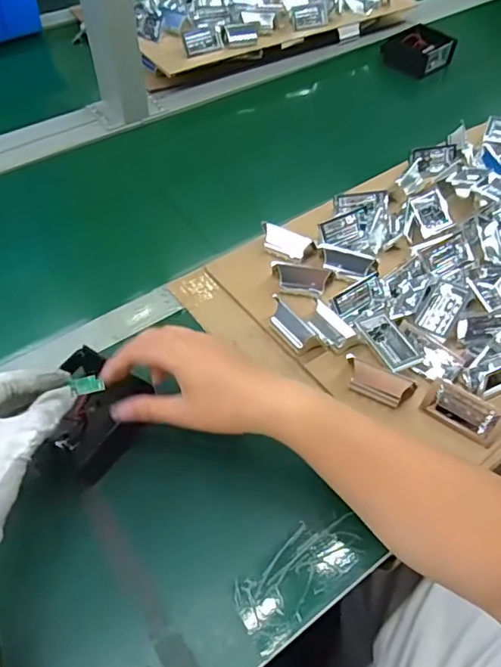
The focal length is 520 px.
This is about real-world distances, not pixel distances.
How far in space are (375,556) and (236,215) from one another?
2.457ft

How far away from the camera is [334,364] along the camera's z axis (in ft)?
1.591

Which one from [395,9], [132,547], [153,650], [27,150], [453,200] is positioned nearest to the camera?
[153,650]

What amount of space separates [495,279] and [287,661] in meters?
0.695

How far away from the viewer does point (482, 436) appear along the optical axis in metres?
0.447

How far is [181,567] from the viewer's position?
38.9 centimetres

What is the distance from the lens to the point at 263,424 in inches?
14.27

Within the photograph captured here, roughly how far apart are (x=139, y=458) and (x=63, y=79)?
2.871 ft

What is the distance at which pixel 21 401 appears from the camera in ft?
1.216

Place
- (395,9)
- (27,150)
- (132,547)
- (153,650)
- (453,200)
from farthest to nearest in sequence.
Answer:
(395,9) → (27,150) → (453,200) → (132,547) → (153,650)

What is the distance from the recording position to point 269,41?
841 millimetres

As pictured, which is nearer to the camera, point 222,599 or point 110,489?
point 222,599

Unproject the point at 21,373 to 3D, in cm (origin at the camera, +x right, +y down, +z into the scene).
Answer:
(-16.3, 2.8, 36.9)

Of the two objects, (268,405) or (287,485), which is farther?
(287,485)

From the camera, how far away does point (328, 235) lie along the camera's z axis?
0.609 meters

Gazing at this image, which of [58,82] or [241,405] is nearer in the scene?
[241,405]

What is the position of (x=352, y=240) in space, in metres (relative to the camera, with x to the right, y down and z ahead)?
(0.116, -0.107, 0.594)

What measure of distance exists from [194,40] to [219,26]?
44 mm

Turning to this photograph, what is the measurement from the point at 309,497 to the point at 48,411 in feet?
0.685

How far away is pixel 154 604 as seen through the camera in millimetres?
375

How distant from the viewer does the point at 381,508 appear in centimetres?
38.0

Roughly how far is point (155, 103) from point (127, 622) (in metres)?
0.699

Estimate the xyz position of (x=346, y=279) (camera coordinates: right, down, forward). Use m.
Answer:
(0.102, -0.058, 0.556)
